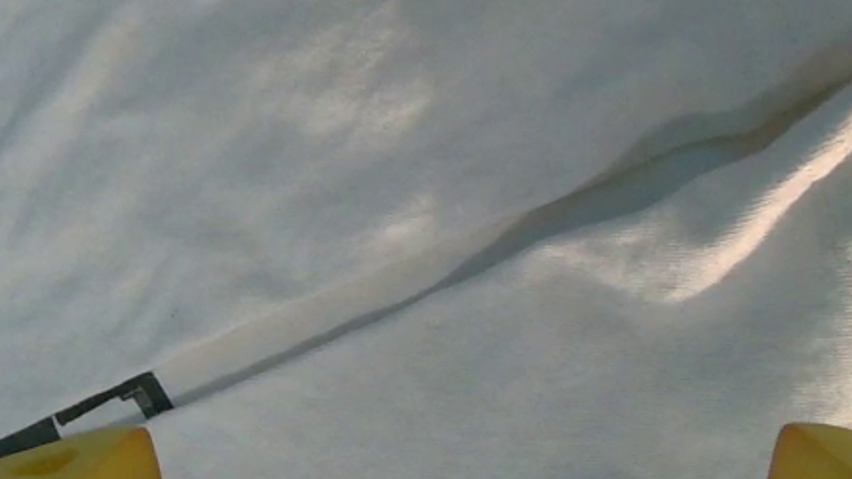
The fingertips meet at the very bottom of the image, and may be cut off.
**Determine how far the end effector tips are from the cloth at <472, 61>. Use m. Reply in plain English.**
Something like 0.091 m.

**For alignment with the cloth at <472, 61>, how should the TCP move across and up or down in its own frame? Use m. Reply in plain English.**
Move 0.003 m right and 0.026 m up.

